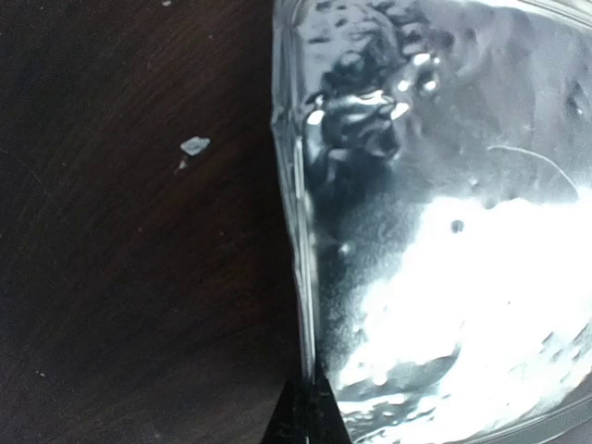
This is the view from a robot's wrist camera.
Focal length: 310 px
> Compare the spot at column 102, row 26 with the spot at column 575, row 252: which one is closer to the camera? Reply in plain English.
The spot at column 102, row 26, it seems.
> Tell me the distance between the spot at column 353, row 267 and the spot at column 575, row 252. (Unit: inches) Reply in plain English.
Around 3.7 inches.
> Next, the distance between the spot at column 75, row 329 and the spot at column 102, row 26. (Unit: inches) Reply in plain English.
It's about 4.2 inches.
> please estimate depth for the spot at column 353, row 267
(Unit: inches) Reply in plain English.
About 3.4 inches from the camera.
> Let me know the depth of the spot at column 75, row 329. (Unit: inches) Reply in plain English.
Depth: 3.6 inches.
